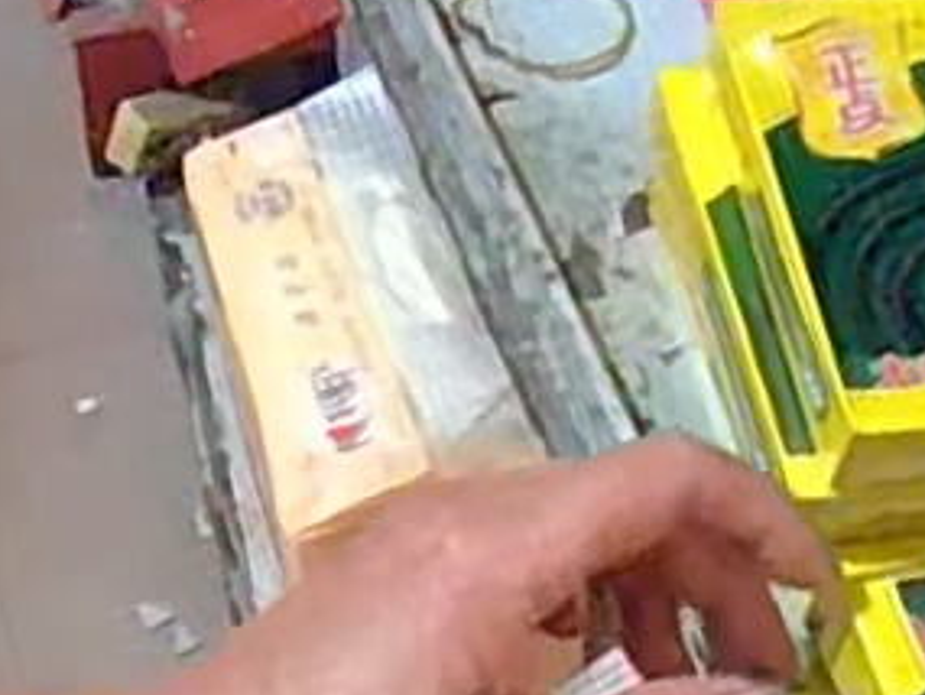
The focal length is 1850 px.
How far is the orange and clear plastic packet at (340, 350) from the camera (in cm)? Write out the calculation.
Endpoints: (246, 125), (406, 483)
Actual span ≈ 15.0 cm
Span in the image = √((406 − 246)² + (483 − 125)²) = 392 px
Distance = focal length × actual span / span in the image = 1850 × 15.0 / 392 = 70.8 cm
